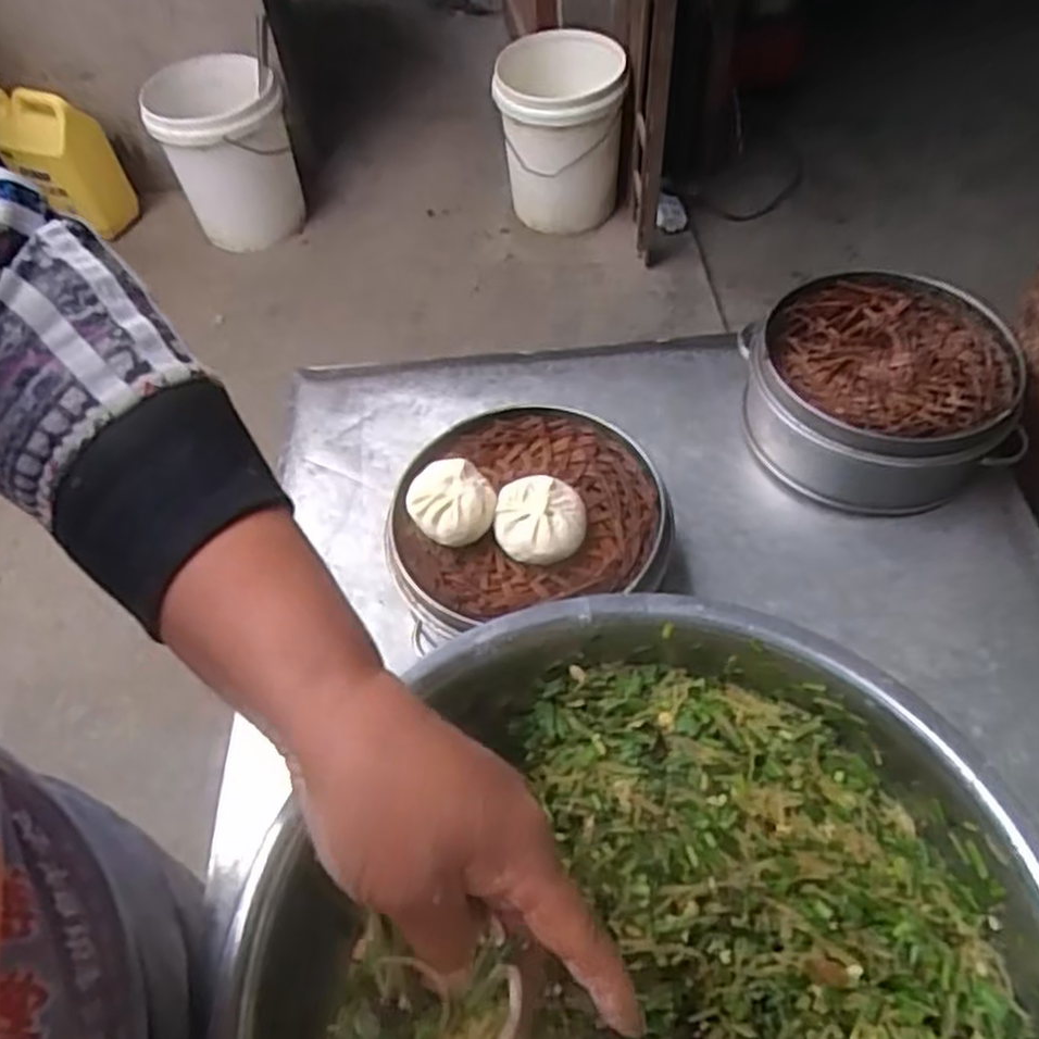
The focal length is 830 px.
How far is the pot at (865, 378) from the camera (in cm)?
66.0
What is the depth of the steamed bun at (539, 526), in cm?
55.4
